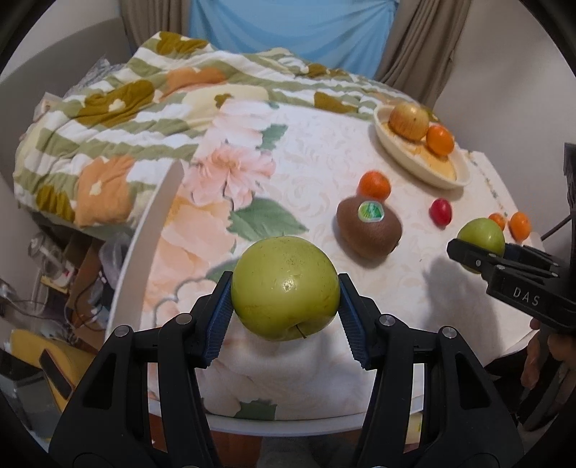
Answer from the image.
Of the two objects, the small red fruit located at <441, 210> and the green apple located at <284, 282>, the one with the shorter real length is the small red fruit.
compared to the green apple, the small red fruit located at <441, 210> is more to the right in this shot.
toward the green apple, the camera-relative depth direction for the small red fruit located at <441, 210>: closer
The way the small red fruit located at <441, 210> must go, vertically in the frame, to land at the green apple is down.
